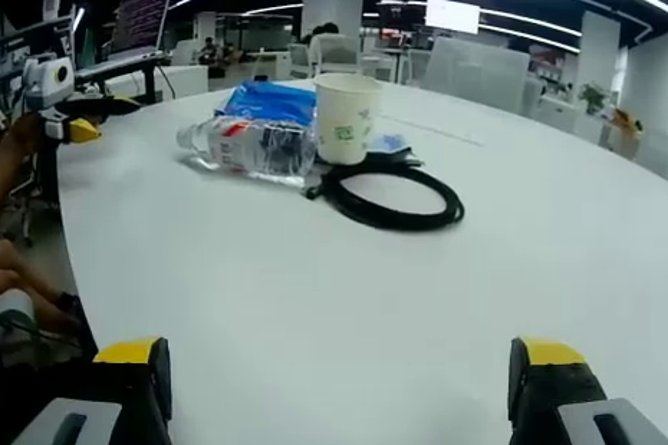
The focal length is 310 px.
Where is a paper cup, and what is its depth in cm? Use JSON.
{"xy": [345, 95], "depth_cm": 27.0}
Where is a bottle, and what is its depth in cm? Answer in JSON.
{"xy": [263, 148], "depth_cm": 30.0}
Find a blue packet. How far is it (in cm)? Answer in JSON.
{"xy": [256, 101], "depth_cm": 37.9}
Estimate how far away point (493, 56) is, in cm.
99.2
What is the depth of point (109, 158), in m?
0.360
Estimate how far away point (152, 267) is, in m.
0.189
